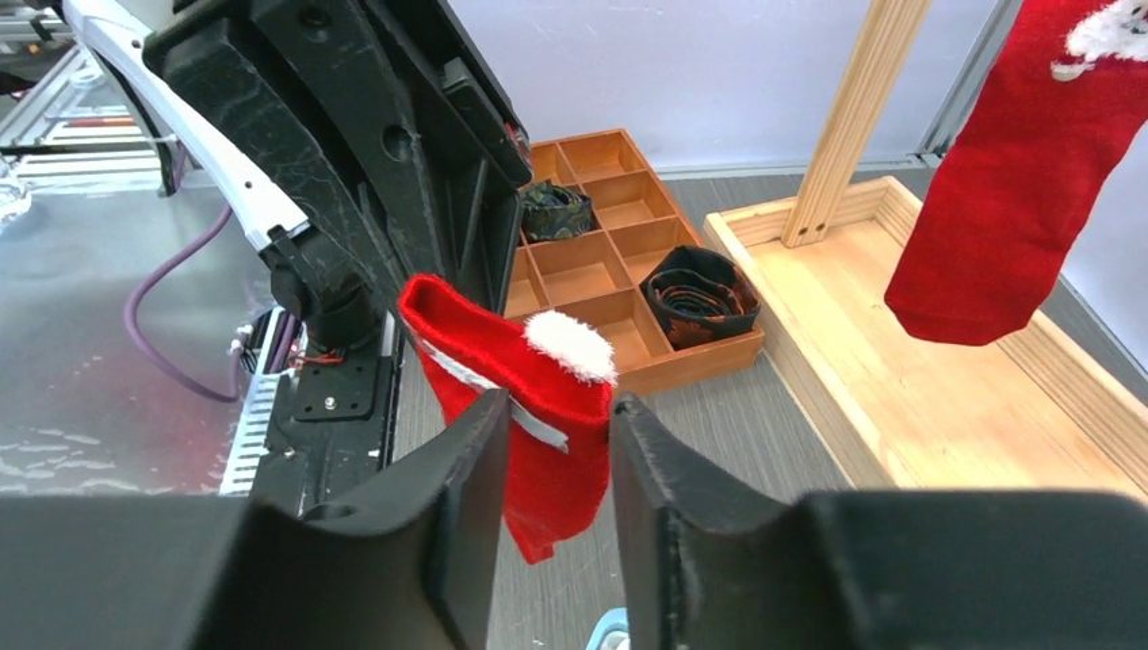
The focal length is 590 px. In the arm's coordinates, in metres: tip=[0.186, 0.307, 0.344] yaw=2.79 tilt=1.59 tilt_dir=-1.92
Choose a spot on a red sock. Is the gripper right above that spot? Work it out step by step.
Red sock: pixel (1057, 115)
Going straight down, the gripper lands at: (554, 403)
Gap right in the image ≈ 0.226 m
Gap up in the image ≈ 0.160 m
Image right, in the arm's axes = (cos(yaw), sin(yaw)) = (cos(2.79), sin(2.79)) = (-0.939, 0.344)
Image up, in the arm's axes = (-sin(yaw), cos(yaw)) = (-0.344, -0.939)
Move = gap right × image right + gap up × image up = 0.226 × (-0.939, 0.344) + 0.160 × (-0.344, -0.939) = (-0.267, -0.072) m
Target = tip + move = (0.186, 0.307) + (-0.267, -0.072) = (-0.081, 0.235) m
Distance to move = √((-0.267)² + (-0.072)²) = 0.277 m
Lined up (within 0.02 m)? 0.277 ≥ 0.02, so no
